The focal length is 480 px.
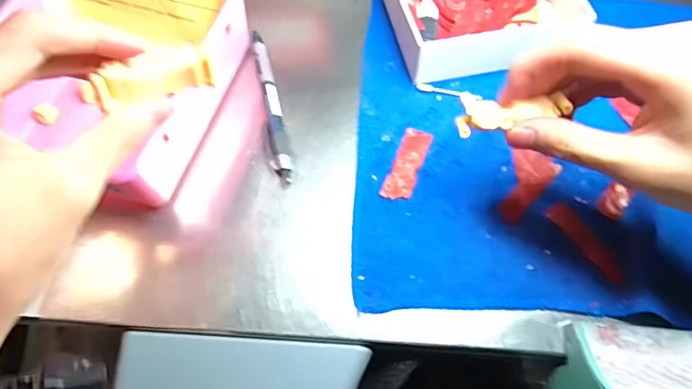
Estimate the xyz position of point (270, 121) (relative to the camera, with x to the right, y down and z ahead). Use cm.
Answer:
(-5.6, -5.4, 35.2)

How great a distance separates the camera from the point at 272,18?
0.601 meters

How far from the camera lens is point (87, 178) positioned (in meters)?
0.203

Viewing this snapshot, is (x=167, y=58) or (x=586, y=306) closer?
(x=167, y=58)

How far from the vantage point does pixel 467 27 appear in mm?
382

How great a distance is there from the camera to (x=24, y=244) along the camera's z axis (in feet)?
0.602

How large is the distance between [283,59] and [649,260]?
47.9 centimetres

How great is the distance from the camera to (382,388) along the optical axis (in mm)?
307

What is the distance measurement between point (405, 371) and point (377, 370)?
1.8cm

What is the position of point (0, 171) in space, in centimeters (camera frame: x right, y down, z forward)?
(-12.6, -0.8, 17.6)

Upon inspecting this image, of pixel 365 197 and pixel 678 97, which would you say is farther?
pixel 365 197

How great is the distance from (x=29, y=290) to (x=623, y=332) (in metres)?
0.309

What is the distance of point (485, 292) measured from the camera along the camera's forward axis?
30.3 cm

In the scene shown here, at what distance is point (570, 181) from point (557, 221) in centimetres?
3.2

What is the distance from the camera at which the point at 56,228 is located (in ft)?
0.633

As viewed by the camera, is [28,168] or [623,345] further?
[623,345]

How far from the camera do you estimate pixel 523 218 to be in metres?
0.321

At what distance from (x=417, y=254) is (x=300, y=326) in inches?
3.47

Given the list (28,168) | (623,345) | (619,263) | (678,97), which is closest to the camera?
(28,168)

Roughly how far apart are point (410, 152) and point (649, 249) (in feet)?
0.557

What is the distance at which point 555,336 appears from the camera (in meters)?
0.295

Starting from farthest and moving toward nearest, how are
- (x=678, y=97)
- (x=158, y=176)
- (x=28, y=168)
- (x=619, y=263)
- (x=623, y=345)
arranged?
(x=158, y=176) > (x=619, y=263) > (x=623, y=345) > (x=678, y=97) > (x=28, y=168)

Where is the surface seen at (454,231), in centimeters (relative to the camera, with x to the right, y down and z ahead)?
(7.2, 2.5, 32.0)
